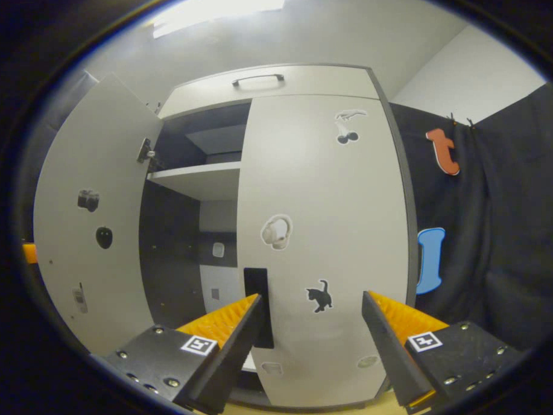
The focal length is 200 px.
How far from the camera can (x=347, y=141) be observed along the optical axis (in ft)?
0.909

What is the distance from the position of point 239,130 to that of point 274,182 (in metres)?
0.278

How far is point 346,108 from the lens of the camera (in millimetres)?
293

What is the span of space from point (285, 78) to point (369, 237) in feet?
1.304

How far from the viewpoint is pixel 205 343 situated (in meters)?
0.069

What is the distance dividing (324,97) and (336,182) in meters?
0.202

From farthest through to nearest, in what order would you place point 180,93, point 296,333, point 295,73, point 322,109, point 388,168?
point 180,93
point 295,73
point 322,109
point 388,168
point 296,333

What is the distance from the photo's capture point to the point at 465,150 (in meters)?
0.577

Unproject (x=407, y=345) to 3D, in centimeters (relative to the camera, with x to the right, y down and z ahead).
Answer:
(5.8, 7.6, 5.3)

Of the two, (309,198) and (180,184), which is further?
(180,184)

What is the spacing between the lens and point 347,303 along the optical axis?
0.229 metres

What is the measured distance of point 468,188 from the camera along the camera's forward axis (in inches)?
21.72

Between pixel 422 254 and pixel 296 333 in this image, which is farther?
pixel 422 254

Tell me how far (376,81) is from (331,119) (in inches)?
8.23

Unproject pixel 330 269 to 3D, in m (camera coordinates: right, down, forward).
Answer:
(0.072, 0.095, 0.242)

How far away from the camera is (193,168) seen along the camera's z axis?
0.360 metres

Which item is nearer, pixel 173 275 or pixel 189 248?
pixel 173 275

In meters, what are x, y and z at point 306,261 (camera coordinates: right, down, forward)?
(0.039, 0.082, 0.248)

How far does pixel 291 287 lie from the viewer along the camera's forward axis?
0.795 feet

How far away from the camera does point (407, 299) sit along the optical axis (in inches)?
8.44

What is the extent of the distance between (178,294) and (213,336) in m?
0.451

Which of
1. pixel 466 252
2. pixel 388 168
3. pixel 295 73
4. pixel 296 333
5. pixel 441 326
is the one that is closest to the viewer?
pixel 441 326

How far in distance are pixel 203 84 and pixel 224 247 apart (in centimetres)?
51.7
